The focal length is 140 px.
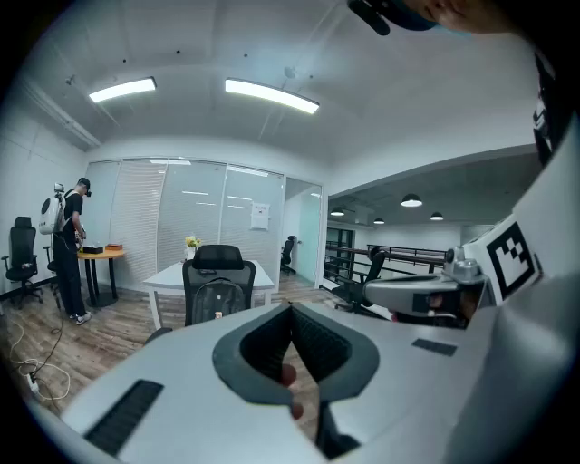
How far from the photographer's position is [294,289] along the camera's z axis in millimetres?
2747

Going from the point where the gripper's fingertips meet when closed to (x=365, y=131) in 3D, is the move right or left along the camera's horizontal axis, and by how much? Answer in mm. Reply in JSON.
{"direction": "right", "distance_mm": 1408}

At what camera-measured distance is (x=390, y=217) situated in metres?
5.33

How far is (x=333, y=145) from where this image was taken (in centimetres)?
283.7

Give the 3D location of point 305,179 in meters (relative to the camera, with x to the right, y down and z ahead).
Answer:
(0.365, -1.148, 2.782)

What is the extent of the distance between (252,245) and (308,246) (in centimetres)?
141.4

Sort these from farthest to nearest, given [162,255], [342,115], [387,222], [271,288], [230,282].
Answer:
[387,222] → [342,115] → [162,255] → [271,288] → [230,282]

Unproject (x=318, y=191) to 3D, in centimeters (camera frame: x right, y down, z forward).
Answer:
(68.2, -96.1, 300.4)

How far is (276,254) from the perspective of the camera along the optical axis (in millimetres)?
2564

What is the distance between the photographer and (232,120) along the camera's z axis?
218.6 cm

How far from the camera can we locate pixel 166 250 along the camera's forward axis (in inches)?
71.11

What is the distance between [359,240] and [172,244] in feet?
24.66

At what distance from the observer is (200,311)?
25.86 inches

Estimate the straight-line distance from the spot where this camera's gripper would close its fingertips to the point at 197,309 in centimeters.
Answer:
87.2

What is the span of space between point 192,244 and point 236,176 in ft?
4.92

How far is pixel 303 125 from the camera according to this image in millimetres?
2670

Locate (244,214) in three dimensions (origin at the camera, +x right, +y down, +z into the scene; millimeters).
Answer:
(-783, -339, 2322)

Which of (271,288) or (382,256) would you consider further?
(382,256)

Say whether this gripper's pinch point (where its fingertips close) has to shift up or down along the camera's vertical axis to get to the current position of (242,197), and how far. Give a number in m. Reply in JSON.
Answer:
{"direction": "up", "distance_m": 0.703}

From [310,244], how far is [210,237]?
83.23 inches

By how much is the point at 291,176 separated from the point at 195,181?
5.920 ft

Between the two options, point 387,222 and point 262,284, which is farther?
point 387,222

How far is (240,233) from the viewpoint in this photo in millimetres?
2299

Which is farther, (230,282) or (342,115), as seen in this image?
(342,115)

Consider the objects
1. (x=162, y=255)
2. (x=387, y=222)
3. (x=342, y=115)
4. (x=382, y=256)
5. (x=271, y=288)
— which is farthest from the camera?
(x=387, y=222)

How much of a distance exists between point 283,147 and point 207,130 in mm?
1557

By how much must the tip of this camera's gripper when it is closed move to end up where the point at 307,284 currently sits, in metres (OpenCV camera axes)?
(0.443, 1.153, 3.007)
